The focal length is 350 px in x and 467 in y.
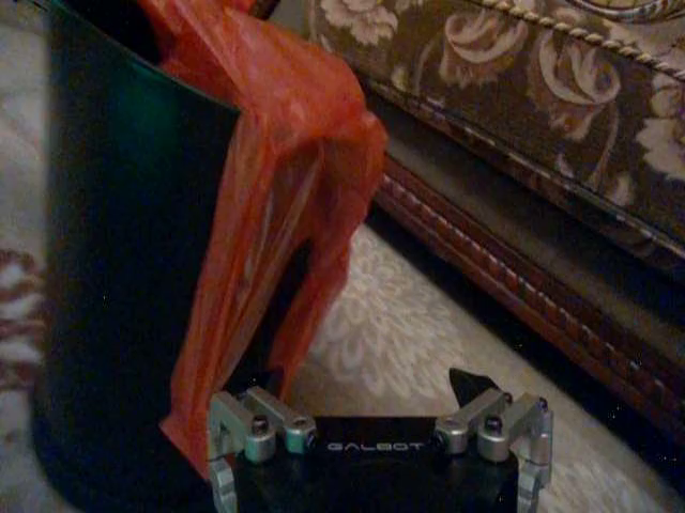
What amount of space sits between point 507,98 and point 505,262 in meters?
0.237

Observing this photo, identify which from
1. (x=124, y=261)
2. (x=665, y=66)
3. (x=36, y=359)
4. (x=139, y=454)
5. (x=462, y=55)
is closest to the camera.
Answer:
(x=124, y=261)

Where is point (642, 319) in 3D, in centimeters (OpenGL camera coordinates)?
(51.3, -7.2, -59.4)

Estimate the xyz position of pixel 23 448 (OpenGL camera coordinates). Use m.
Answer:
(-0.252, -0.109, -0.271)

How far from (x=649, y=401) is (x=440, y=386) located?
14.45 inches

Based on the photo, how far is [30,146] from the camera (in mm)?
562

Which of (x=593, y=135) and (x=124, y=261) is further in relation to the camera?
(x=593, y=135)

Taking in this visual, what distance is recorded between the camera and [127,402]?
0.773 feet

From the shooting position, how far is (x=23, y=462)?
26.5 centimetres

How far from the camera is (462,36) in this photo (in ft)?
2.016

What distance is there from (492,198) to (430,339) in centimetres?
24.9

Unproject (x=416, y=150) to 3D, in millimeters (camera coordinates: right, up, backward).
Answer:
(157, 187, -762)

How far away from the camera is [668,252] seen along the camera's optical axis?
495 mm

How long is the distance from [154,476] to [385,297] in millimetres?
488

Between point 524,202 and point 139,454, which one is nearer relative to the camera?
point 139,454

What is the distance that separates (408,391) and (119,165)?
443mm

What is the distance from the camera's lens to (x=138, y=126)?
0.586 feet

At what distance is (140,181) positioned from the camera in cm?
18.8

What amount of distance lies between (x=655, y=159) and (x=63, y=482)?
0.736 meters

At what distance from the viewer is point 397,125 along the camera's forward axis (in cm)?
77.5

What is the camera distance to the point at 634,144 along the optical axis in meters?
0.504

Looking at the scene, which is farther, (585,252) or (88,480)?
(585,252)

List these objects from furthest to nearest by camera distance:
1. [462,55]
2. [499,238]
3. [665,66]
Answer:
[499,238] → [462,55] → [665,66]
